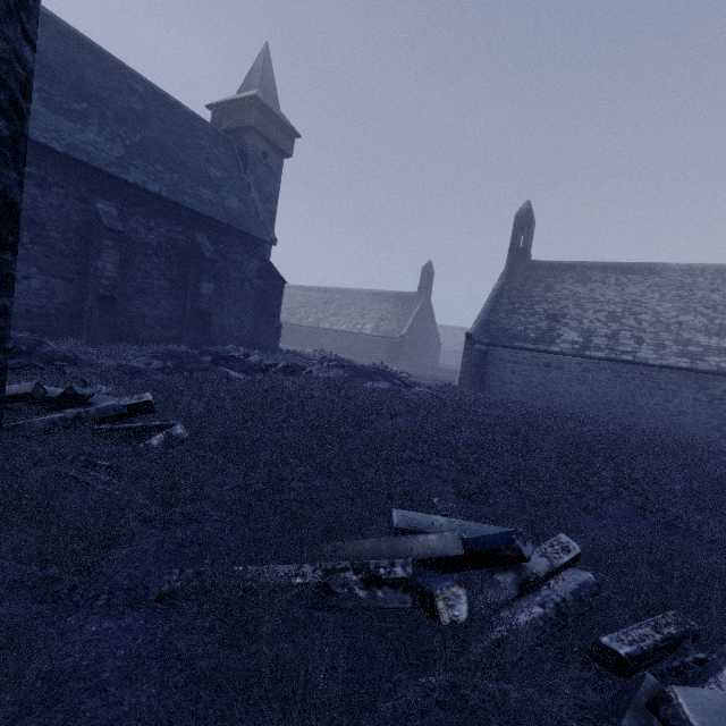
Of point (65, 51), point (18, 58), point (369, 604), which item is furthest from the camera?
point (65, 51)

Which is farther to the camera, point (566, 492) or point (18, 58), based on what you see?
point (566, 492)

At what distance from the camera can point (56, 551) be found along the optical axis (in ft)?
7.66

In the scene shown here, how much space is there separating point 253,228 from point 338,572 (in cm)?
2126

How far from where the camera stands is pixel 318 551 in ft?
8.32

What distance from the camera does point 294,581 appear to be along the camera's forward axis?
7.20ft

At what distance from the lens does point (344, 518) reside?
130 inches

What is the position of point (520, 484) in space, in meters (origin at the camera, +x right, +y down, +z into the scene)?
(2.25, 1.75, 5.20)

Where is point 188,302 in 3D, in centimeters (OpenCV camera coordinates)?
(-856, -298, 1784)

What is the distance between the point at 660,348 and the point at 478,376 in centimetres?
828

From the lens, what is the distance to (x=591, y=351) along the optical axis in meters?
17.8

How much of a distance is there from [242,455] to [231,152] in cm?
2374

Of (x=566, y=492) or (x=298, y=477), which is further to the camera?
(x=566, y=492)

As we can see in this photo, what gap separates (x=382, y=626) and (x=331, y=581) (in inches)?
15.0

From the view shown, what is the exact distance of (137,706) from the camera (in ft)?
5.83

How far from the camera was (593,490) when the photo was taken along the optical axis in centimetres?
514

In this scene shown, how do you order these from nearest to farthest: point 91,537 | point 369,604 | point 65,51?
point 369,604 < point 91,537 < point 65,51

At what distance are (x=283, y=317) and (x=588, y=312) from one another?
38002mm

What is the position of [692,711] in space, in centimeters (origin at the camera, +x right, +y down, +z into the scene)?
(146, 155, 161)

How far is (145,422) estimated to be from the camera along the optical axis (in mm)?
4691

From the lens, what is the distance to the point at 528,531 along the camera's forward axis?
3594 mm

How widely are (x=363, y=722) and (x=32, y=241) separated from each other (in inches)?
670

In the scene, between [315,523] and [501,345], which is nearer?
[315,523]
